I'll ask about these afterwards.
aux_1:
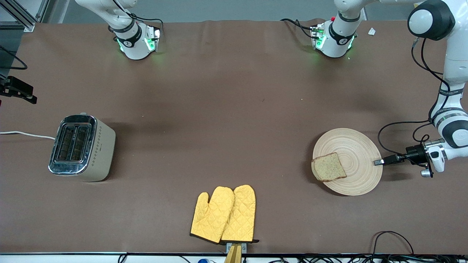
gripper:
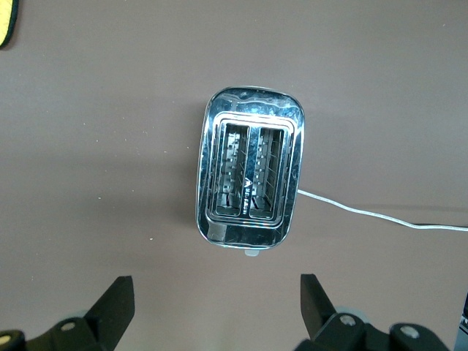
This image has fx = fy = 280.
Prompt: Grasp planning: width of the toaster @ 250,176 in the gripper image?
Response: approx. 153 mm

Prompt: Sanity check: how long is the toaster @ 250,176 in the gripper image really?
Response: approx. 245 mm

